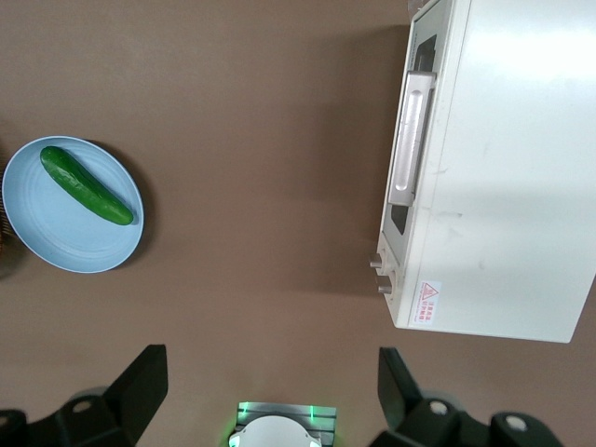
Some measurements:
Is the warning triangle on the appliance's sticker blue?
No, the warning triangle on the sticker is red.
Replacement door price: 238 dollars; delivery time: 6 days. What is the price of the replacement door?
The replacement door costs 238 dollars.
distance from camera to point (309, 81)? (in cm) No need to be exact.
Depth: 52 centimeters.
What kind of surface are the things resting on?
They are resting on a plain, smooth brown surface.
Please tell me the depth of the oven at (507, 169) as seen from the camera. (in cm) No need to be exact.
Depth: 35 centimeters.
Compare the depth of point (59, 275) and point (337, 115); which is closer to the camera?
Point (337, 115) is nearer the lens.
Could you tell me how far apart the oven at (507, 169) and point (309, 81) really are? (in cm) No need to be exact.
About 30 centimeters apart.
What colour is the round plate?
The round plate is light blue.
